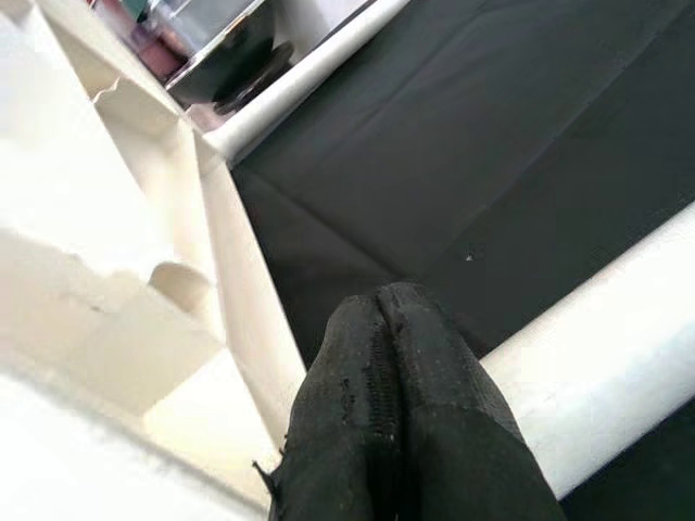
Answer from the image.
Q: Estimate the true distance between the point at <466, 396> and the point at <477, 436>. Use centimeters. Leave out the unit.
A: 0.6
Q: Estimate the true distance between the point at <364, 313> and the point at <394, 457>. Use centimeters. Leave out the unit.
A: 2.6
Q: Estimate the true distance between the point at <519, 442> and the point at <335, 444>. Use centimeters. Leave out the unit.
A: 2.6
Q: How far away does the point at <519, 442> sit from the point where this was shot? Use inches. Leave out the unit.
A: 2.4
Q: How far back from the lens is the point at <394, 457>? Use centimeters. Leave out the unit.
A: 5.9
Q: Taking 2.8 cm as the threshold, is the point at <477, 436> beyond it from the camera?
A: Yes.
